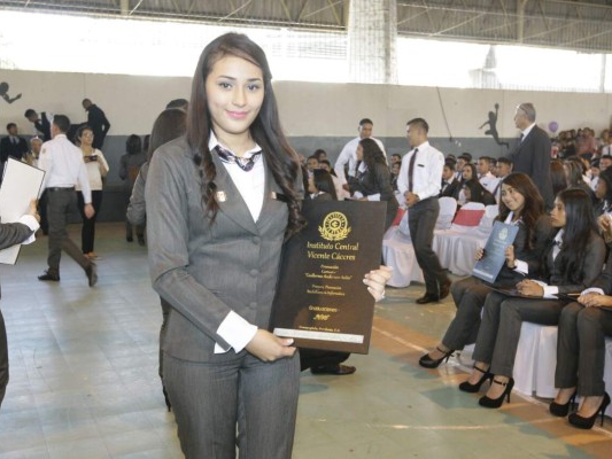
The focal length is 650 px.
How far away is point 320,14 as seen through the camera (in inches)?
597

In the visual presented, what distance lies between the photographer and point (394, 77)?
15.0m

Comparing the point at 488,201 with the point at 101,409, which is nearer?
the point at 101,409

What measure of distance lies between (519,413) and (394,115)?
38.5 feet

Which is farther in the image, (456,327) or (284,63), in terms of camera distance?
(284,63)

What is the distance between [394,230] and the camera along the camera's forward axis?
763 centimetres

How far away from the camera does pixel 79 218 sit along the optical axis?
459 inches

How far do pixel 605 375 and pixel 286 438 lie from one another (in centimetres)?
265

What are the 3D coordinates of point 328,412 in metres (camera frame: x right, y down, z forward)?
(0.13, 1.04, 3.68)

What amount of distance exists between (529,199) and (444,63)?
43.0ft

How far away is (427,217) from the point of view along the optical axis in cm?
614

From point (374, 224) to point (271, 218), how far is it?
10.4 inches

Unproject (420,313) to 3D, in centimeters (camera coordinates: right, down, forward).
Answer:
(104, 77, 589)

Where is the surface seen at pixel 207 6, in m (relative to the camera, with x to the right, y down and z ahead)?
(-2.16, -4.89, 14.15)

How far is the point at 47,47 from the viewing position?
12534mm

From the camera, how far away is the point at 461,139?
1560 cm

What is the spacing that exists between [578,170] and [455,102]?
27.1 feet

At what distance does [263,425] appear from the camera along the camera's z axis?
162 centimetres

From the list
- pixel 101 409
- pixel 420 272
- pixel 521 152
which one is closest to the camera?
pixel 101 409

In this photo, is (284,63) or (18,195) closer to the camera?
(18,195)

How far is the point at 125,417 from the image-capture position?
357 cm

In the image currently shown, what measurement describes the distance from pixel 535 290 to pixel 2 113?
402 inches

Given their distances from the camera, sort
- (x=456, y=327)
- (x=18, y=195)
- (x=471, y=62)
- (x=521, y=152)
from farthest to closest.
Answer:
(x=471, y=62) > (x=521, y=152) > (x=456, y=327) > (x=18, y=195)
